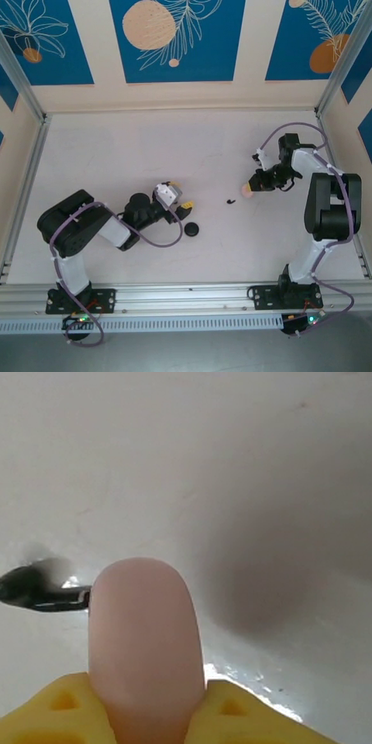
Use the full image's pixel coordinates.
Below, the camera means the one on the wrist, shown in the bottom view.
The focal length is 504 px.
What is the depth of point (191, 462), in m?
0.135
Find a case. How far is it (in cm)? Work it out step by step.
Location: (143, 633)
Edges: (92, 686), (205, 686)
Size in the image = 205 - 92 = 113 px
Actual size ≈ 1.9 cm
Distance = focal length * actual size / size in the image = 504 * 1.9 / 113 = 8.5 cm
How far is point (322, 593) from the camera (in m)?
0.124
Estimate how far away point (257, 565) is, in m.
0.131
